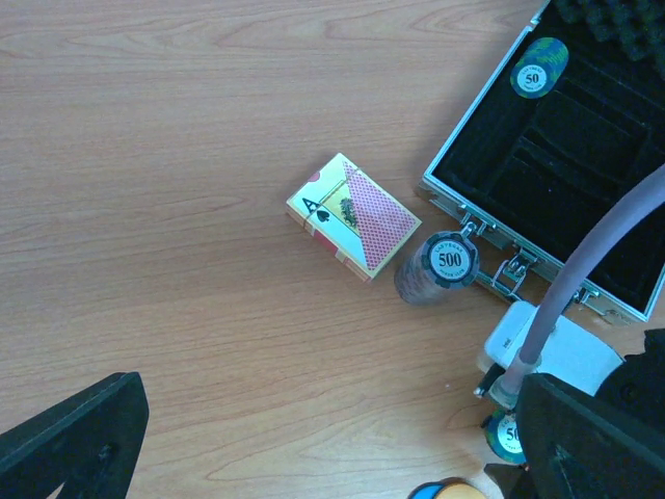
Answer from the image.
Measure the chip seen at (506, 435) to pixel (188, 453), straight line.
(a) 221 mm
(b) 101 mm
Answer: (a)
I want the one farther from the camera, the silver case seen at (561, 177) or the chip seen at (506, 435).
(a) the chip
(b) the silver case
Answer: (b)
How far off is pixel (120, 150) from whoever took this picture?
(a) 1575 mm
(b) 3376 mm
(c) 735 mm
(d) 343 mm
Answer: (d)
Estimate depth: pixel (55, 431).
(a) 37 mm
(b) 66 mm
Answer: (b)
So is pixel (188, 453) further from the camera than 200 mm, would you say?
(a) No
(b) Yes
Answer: (b)
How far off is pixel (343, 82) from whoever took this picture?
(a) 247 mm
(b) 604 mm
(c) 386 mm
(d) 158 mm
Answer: (c)
